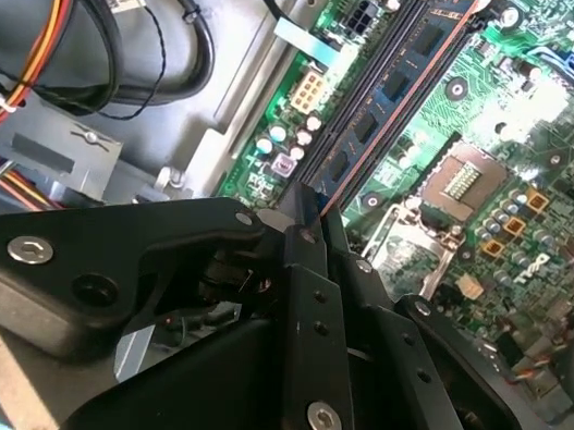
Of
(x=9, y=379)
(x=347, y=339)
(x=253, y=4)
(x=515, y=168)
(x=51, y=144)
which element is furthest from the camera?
(x=515, y=168)

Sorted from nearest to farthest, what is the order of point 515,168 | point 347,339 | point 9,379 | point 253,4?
point 9,379 → point 347,339 → point 253,4 → point 515,168

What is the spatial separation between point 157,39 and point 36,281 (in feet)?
0.62

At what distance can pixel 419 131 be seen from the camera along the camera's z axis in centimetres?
23.2

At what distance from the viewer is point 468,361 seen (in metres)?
0.10

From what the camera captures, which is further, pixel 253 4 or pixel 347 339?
pixel 253 4

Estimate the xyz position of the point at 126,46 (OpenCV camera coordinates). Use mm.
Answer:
(-82, -87, 223)

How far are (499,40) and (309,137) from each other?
10.5cm

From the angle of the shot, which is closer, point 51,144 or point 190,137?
point 51,144

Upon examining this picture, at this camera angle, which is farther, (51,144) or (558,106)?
(558,106)

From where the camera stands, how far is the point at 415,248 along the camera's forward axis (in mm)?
268

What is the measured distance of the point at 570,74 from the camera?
0.21m

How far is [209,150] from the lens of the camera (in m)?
0.24

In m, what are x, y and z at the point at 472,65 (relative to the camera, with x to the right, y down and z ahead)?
(0.094, -0.076, 0.217)

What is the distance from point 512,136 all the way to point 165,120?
0.19 m

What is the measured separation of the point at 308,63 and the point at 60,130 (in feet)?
0.38

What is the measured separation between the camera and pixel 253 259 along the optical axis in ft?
0.35

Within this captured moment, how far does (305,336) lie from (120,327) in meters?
0.03

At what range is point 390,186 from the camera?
24.7cm

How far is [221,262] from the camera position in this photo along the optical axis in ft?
0.34

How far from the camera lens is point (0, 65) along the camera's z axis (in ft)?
0.74

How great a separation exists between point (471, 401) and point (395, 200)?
16.9 centimetres

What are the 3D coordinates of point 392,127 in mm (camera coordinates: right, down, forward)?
(55, -45, 224)
